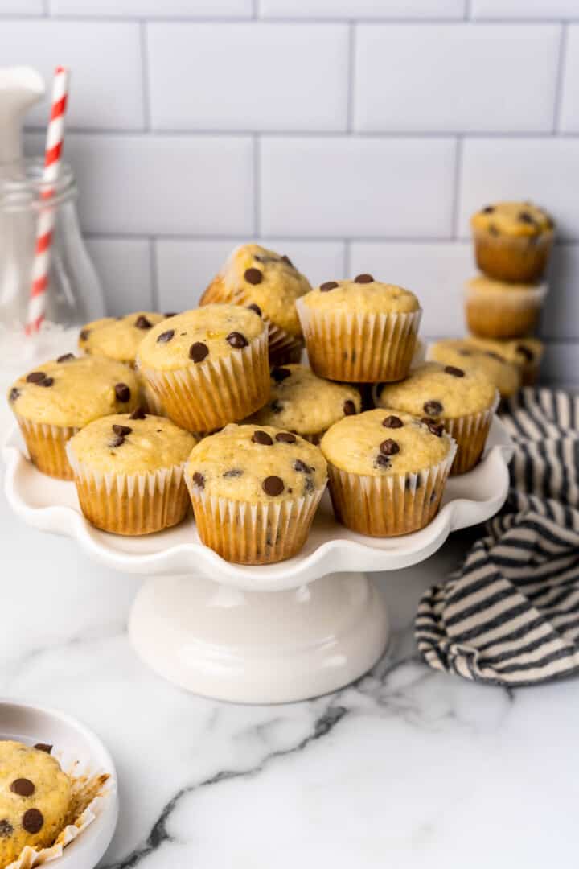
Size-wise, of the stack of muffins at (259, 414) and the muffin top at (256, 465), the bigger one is the stack of muffins.
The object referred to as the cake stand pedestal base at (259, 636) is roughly 12.9 cm long.
